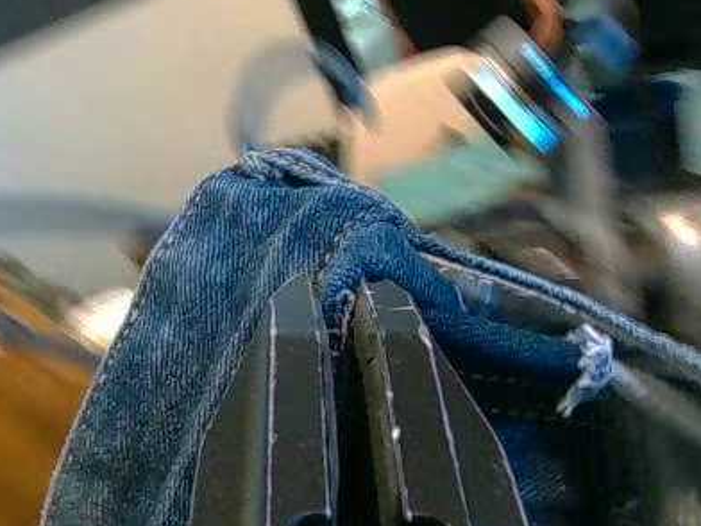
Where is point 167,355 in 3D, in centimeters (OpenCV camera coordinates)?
(-3.0, 1.5, 12.1)

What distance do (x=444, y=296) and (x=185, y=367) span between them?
4.3 centimetres

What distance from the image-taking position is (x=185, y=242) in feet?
0.413

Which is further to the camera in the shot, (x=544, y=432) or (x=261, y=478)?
(x=544, y=432)

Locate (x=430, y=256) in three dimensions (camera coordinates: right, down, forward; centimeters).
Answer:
(1.3, -0.1, 12.3)

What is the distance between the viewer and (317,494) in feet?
0.217

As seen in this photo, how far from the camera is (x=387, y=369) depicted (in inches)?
3.14

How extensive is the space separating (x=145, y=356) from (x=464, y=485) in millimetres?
68

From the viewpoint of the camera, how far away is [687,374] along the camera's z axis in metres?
0.102

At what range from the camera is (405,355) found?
82 millimetres

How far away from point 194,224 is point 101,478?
0.146 feet

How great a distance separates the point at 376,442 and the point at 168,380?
55 millimetres

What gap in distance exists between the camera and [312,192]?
0.121 m

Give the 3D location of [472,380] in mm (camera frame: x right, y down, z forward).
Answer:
(18, 17, 112)

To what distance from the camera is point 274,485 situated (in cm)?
6.6

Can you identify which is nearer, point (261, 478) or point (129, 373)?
point (261, 478)

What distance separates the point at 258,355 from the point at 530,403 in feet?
0.157

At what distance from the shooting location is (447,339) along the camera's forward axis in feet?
0.362

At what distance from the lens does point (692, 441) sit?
100 mm
